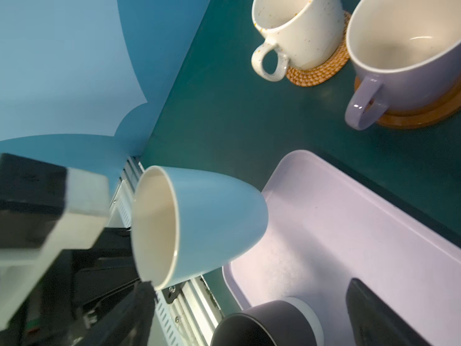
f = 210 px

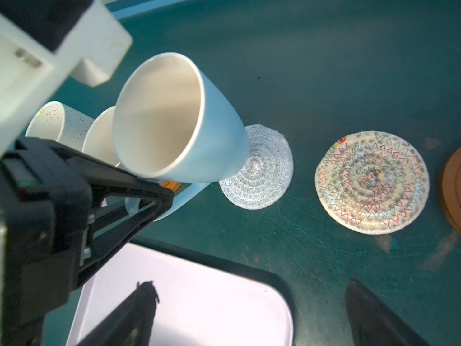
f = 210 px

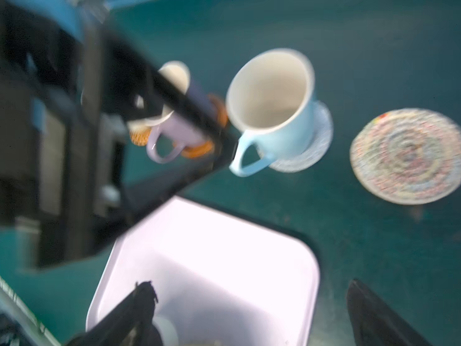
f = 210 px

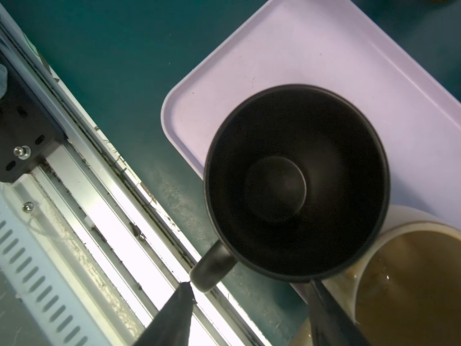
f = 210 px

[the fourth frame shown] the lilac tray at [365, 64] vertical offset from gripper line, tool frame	84 millimetres up.
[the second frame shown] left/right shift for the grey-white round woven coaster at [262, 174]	26 millimetres to the right.
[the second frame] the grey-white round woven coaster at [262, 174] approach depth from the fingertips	178 millimetres.
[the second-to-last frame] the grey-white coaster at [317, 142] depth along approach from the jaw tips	199 millimetres.
